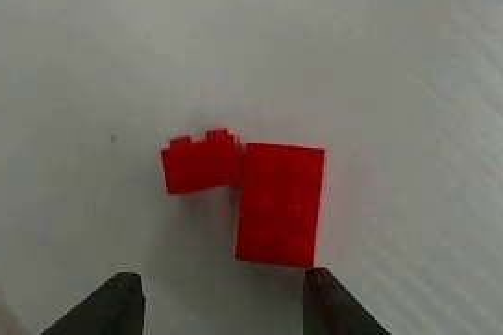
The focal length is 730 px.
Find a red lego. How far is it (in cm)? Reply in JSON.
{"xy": [283, 176], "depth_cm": 14.8}
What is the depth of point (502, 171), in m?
0.146
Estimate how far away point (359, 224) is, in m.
0.151
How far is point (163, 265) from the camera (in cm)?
15.7
